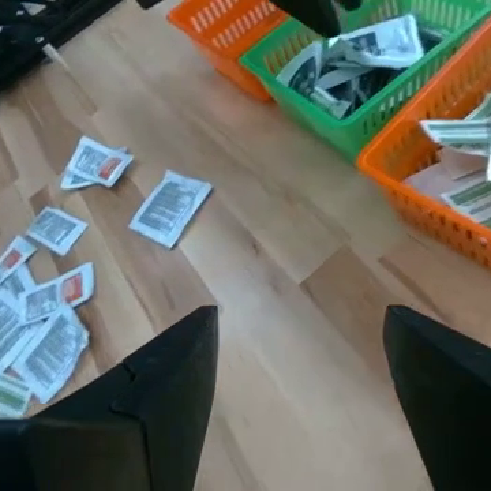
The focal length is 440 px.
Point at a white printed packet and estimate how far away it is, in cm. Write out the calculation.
Location: (56, 229)
Edges: (45, 246), (66, 215)
Span in pixels = √((66 - 45)² + (246 - 215)²) = 37 px
Actual span ≈ 3.1 cm
Depth = focal length × actual span / span in pixels = 440 × 3.1 / 37 = 36.9 cm
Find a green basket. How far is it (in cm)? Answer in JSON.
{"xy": [268, 62], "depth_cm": 31.1}
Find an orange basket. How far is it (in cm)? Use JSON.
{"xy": [398, 154], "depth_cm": 23.8}
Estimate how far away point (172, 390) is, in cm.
6.9
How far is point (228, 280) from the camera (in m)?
0.283
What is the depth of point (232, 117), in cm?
36.1
